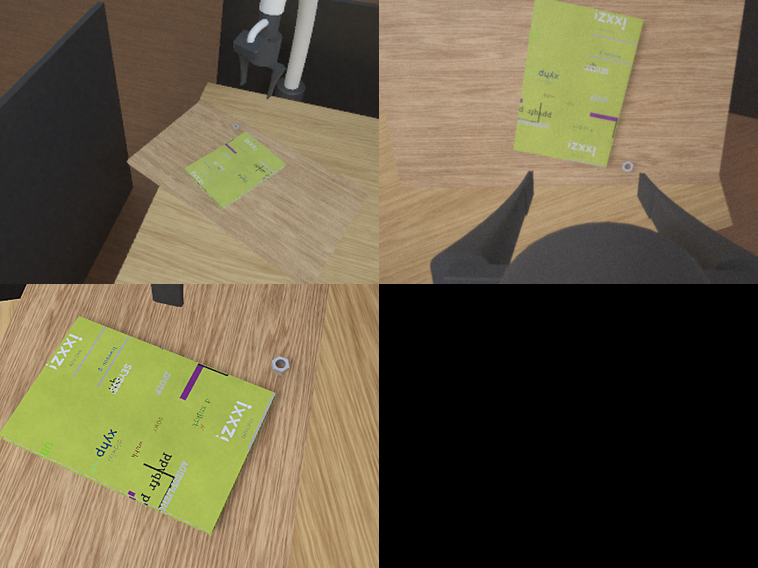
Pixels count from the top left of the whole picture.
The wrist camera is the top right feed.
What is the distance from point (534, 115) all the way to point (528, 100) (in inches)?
0.99

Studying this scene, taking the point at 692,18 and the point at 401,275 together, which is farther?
the point at 401,275

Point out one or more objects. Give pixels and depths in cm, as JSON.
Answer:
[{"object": "nut", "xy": [629, 167], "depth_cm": 38.6}, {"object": "book", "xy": [574, 81], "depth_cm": 34.6}]

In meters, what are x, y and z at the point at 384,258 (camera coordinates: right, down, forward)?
(-0.349, 0.221, 0.447)

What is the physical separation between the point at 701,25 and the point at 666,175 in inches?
9.04

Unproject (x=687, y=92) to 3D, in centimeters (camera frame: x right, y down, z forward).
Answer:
(18.0, -7.4, 35.8)

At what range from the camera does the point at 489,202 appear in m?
0.413

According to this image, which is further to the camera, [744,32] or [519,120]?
[744,32]

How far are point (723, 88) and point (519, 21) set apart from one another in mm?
317

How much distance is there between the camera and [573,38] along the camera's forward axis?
331 millimetres

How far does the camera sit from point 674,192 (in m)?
0.401

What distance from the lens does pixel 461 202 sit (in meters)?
0.414

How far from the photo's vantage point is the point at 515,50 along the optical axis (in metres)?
0.347

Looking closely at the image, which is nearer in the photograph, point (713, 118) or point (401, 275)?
point (713, 118)

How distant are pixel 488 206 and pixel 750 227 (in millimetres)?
1423

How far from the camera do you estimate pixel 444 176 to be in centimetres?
40.1

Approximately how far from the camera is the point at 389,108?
0.373 m

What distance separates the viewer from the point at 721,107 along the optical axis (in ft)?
1.189
